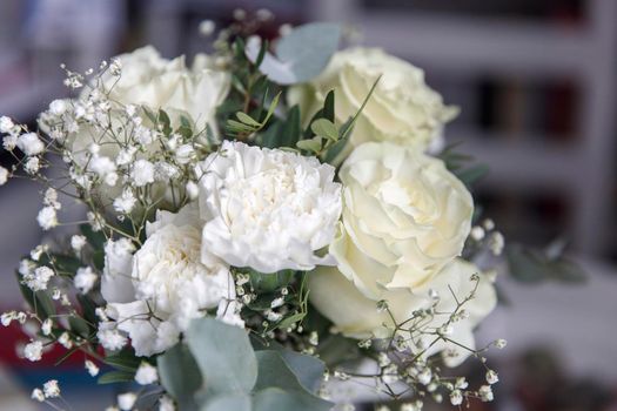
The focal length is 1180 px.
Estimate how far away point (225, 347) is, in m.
0.48
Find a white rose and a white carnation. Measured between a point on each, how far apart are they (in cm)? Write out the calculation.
White rose: at (404, 305), depth ≈ 55.2 cm
White carnation: at (166, 283), depth ≈ 50.4 cm
Gap across the image ≈ 10.7 cm
Depth gap = 55.2 − 50.4 = 4.8 cm
Straight-line distance = √(gap across the image² + depth gap²) = √(10.7² + 4.8²) = 11.7 cm
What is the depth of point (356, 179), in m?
0.54
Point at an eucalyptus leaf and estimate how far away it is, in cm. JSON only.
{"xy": [297, 53], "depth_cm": 62.7}
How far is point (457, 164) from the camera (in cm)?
64.5
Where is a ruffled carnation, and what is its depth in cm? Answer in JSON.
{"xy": [267, 208], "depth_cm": 50.3}
